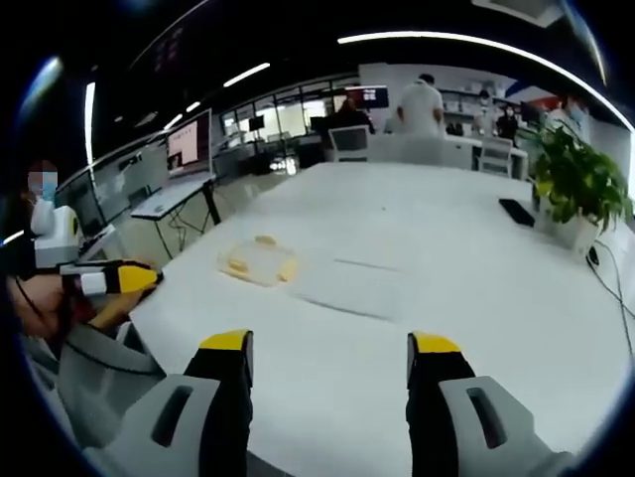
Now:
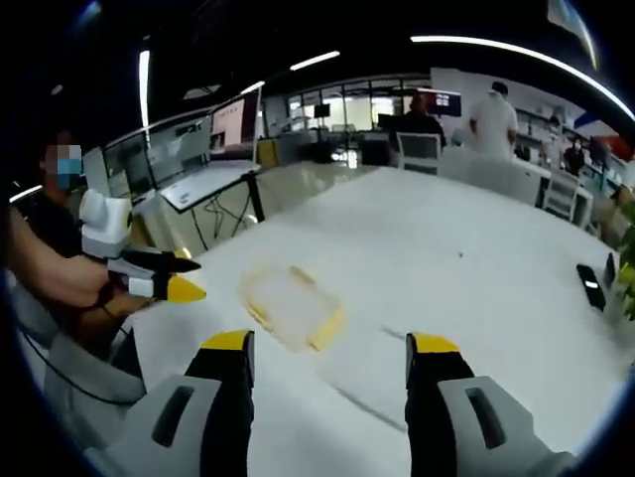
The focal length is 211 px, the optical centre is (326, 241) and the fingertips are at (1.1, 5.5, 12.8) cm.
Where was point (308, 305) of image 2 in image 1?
[273, 258]
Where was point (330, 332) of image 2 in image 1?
[295, 269]
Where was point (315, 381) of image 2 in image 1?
[288, 299]
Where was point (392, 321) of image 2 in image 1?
[341, 255]
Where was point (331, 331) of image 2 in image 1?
[295, 268]
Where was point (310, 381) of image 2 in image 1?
[284, 300]
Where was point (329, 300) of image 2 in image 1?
[290, 253]
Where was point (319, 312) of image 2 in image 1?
[284, 260]
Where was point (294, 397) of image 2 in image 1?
[275, 313]
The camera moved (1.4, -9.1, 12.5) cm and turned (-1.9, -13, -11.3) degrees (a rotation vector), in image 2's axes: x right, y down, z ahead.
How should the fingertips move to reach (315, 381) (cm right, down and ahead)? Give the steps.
Match in image 1: (288, 299)
Lens distortion: too large to triangulate
Depth ≈ 21.1 cm
Right of the camera ≈ -1.3 cm
Down from the camera ≈ 16.6 cm
Offset = (right, down, depth) - fingertips = (-1.3, 16.6, 21.1) - (1.1, 5.5, 12.8) = (-2.4, 11.1, 8.3) cm
Between the fingers? no
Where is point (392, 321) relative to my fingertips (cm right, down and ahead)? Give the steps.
Match in image 1: (341, 255)
Lens distortion: too large to triangulate
Depth ≈ 27.4 cm
Right of the camera ≈ 9.4 cm
Down from the camera ≈ 11.3 cm
Offset = (right, down, depth) - fingertips = (9.4, 11.3, 27.4) - (1.1, 5.5, 12.8) = (8.3, 5.8, 14.6) cm
Between the fingers? no
